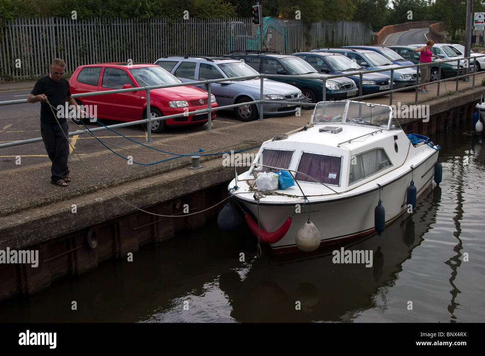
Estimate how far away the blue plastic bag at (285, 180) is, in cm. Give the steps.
Opposite edges: (283, 169), (283, 189)
Physical span ≈ 30.8 cm
Span in the image = 189 − 169 = 20 px
Focal length ≈ 530 px
Distance = focal length × physical span / span in the image = 530 × 30.8 / 20 = 816.2 cm
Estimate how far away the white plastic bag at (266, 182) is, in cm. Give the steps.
Opposite edges: (255, 181), (278, 181)
Physical span ≈ 35.1 cm
Span in the image = 278 − 255 = 23 px
Distance = focal length × physical span / span in the image = 530 × 35.1 / 23 = 808.8 cm
